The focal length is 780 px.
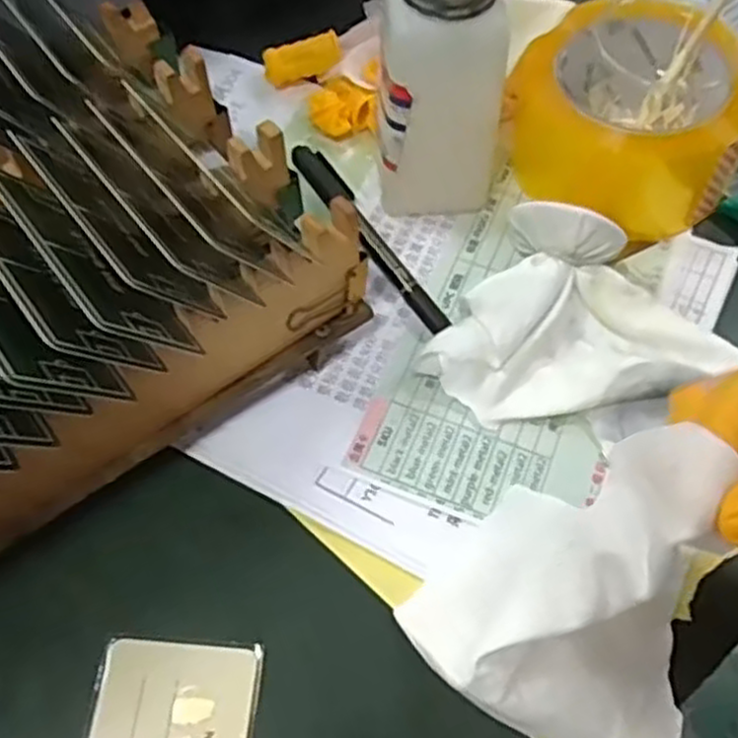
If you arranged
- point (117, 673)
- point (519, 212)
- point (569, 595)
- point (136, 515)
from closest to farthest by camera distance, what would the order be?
1. point (569, 595)
2. point (117, 673)
3. point (136, 515)
4. point (519, 212)

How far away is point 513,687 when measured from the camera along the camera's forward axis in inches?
10.14

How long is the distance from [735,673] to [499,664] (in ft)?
2.856

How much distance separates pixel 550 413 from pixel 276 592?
13.2 cm

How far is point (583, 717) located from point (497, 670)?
0.035 meters

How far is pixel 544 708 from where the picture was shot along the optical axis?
259mm

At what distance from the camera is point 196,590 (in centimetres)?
29.7

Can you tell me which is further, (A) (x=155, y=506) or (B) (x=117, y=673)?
(A) (x=155, y=506)

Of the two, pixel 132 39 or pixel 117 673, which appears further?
pixel 132 39

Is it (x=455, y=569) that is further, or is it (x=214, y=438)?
(x=214, y=438)

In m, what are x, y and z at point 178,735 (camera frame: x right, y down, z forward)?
(-0.066, 0.127, 0.269)

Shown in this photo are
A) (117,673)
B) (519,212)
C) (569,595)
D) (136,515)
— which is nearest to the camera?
(569,595)

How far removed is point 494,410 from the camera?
330 millimetres

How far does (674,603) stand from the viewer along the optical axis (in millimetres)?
293

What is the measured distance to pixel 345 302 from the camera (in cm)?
33.2

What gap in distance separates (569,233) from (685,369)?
2.95 inches

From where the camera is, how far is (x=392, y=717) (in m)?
0.272

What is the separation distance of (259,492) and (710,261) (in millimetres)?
238

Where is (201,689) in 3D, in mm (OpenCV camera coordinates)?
(-59, 114, 277)

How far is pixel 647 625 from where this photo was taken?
286 millimetres

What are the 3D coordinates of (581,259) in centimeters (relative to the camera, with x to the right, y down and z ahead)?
(9.4, -4.8, 34.6)

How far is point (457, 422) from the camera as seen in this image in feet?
1.085

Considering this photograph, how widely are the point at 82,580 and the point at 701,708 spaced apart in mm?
903
